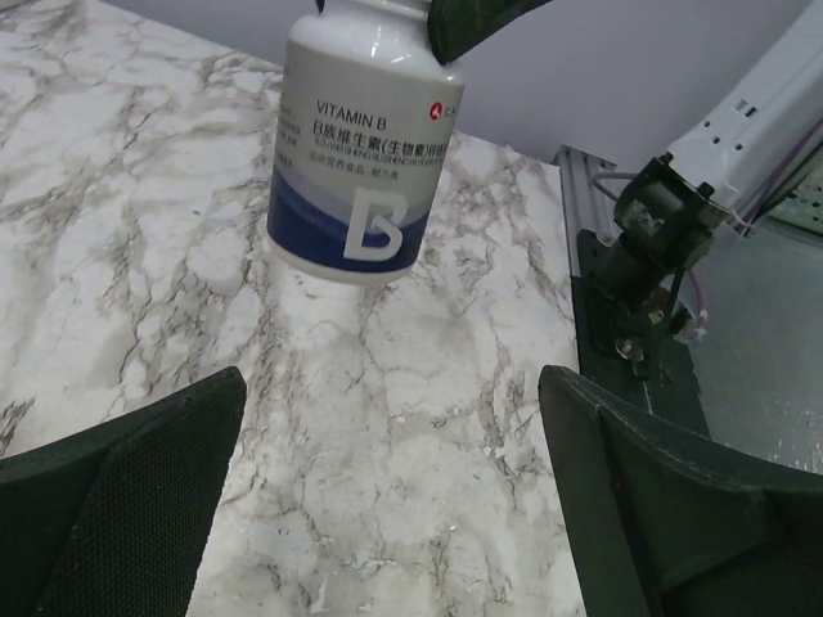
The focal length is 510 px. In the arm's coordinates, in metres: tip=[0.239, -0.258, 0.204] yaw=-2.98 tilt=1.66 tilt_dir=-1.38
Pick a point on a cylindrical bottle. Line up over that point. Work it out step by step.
Cylindrical bottle: pixel (369, 103)
Spot straight below the gripper: (312, 582)
Gap right in the image ≈ -0.022 m, after correcting for the viewing angle (in raw pixels, the point is right of the landing spot)
Gap up in the image ≈ 0.034 m
Image right, in the arm's axes = (cos(yaw), sin(yaw)) = (cos(-2.98), sin(-2.98)) = (-0.987, -0.161)
Image up, in the arm's axes = (-sin(yaw), cos(yaw)) = (0.161, -0.987)
Move = gap right * image right + gap up * image up = -0.022 * (-0.987, -0.161) + 0.034 * (0.161, -0.987) = (0.027, -0.030) m
New position = tip + move = (0.239, -0.258) + (0.027, -0.030) = (0.266, -0.288) m
Distance to move = sqrt(0.027^2 + (-0.030)^2) = 0.040 m
Already lined up (within 0.02 m)? 0.040 >= 0.02, so no
